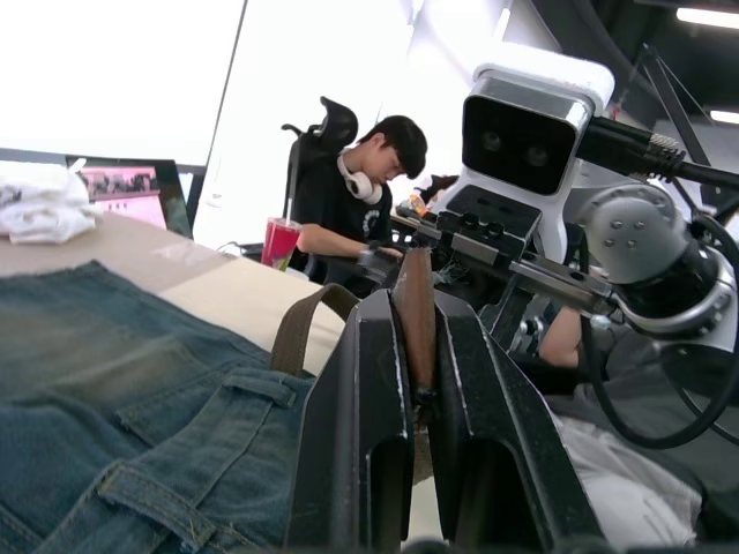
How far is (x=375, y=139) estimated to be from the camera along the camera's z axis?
4.411 ft

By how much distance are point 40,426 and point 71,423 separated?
0.015 meters

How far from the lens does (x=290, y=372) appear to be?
1.262 feet

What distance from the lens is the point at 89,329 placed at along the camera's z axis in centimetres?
36.9

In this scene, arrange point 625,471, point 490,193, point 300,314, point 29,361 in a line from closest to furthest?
point 490,193
point 29,361
point 300,314
point 625,471

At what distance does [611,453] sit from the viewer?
2.721 feet

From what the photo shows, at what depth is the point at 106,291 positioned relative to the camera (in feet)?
1.449

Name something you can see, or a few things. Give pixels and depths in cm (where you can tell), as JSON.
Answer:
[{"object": "seated person", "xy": [357, 191]}, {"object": "brown strap", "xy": [413, 317], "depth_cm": 7.7}]

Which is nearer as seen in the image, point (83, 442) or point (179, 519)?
point (179, 519)

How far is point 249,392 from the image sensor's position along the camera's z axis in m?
0.338

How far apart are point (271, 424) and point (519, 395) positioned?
0.276m

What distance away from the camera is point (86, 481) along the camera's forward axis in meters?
0.224

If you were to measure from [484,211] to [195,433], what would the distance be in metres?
0.218

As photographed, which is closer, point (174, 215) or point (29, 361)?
point (29, 361)

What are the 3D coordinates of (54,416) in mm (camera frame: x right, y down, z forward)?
(-175, 78, 250)

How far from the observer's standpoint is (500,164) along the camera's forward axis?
185mm

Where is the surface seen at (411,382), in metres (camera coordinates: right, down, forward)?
(0.007, 0.017, 0.070)

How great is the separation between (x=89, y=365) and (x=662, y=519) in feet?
2.660
